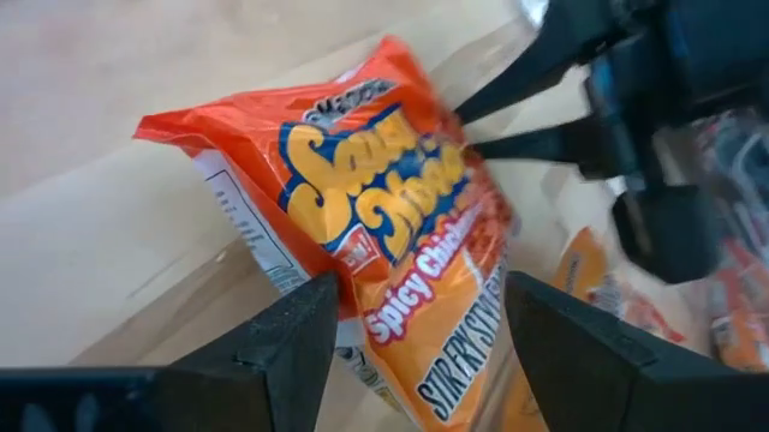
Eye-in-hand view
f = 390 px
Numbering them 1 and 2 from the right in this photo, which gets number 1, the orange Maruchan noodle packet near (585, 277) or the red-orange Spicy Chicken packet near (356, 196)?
the orange Maruchan noodle packet
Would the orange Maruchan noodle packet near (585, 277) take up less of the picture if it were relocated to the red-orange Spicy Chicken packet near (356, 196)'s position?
no
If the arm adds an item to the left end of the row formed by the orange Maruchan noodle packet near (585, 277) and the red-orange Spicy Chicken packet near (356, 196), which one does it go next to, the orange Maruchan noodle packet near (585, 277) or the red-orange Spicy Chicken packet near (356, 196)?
the red-orange Spicy Chicken packet
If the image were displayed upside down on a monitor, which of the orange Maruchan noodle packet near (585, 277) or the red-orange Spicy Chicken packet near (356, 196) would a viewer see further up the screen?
the orange Maruchan noodle packet
